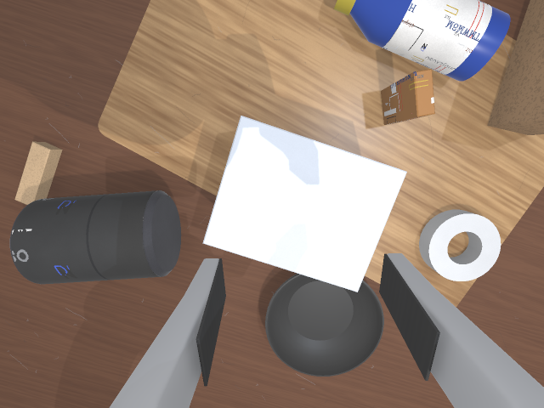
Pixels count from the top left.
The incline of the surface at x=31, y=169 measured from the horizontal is 0 deg.
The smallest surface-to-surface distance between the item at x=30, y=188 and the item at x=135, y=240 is 2.0 centimetres.
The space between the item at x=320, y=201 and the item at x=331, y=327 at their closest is 1.0 centimetres.
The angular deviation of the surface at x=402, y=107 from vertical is 0 deg.
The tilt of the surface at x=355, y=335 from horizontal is 34 deg.
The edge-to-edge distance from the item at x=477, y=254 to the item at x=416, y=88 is 9.8 centimetres.
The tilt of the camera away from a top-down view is 10 deg.
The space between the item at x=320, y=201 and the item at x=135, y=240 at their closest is 4.5 centimetres.
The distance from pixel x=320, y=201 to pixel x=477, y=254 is 19.0 centimetres.
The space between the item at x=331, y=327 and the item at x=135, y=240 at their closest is 9.4 centimetres.
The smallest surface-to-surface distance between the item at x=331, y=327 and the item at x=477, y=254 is 6.0 centimetres.
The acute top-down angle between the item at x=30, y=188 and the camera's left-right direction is 65 deg.
